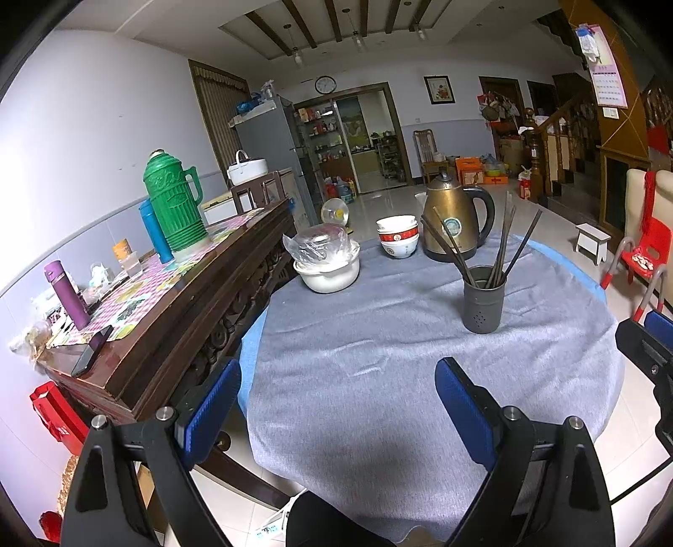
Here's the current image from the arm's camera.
In terms of distance from the camera, by what margin does the green thermos at 175,201 exceed the spot at pixel 531,379?
Answer: 11.0 inches
i need the depth for the wooden sideboard at 176,303
Answer: 16.1 inches
Need the closer of the brass kettle at 454,223 and the dark grey utensil holder at 483,301 to the camera.
Answer: the dark grey utensil holder
